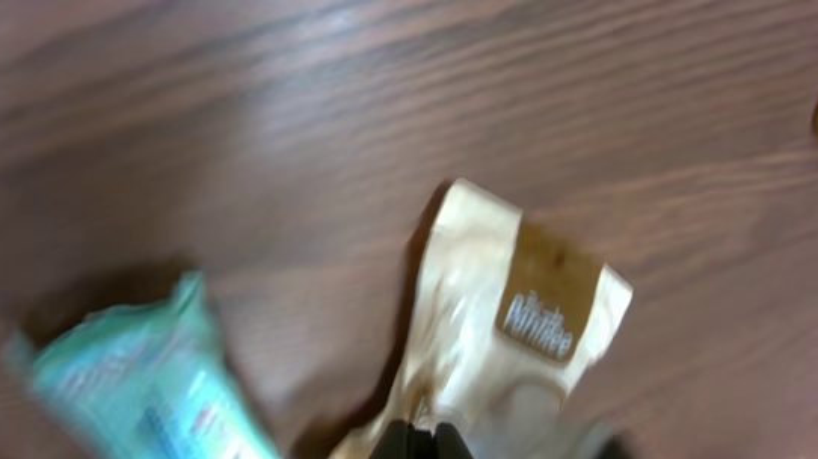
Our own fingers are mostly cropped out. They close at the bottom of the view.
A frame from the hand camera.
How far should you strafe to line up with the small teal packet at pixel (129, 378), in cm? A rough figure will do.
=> Left: 12cm.
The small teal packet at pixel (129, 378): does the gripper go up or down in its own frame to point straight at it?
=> Down.
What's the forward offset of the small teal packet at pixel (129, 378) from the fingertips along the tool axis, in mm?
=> Roughly 96mm.
